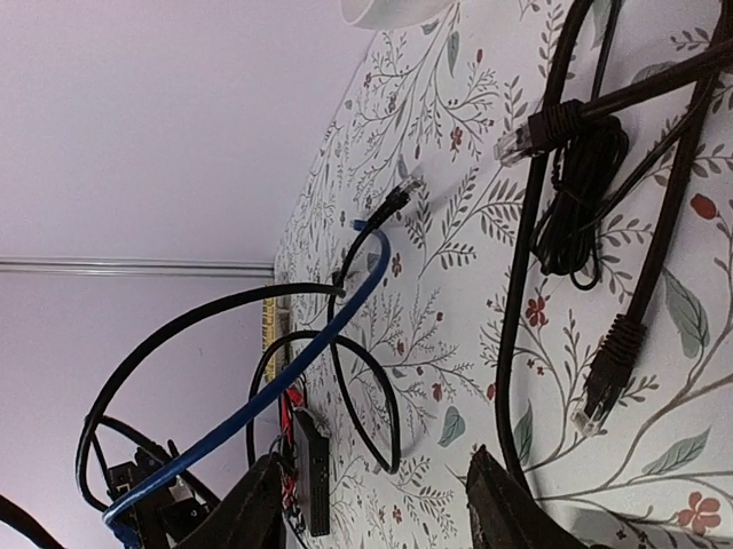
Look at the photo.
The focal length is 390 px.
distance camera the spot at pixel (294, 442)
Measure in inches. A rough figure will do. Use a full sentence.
The spot at pixel (294, 442) lies at roughly 21 in from the camera.
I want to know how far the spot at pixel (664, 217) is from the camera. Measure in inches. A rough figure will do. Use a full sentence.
The camera sees the spot at pixel (664, 217) at a depth of 4 in.
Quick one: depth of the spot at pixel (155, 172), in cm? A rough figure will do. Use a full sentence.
The spot at pixel (155, 172) has a depth from the camera of 51 cm.
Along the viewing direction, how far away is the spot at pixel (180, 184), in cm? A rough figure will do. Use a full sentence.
Along the camera's viewing axis, the spot at pixel (180, 184) is 56 cm out.
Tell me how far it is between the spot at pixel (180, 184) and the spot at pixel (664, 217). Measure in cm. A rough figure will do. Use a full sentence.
The distance of the spot at pixel (180, 184) from the spot at pixel (664, 217) is about 61 cm.
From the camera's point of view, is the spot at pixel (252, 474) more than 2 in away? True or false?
True
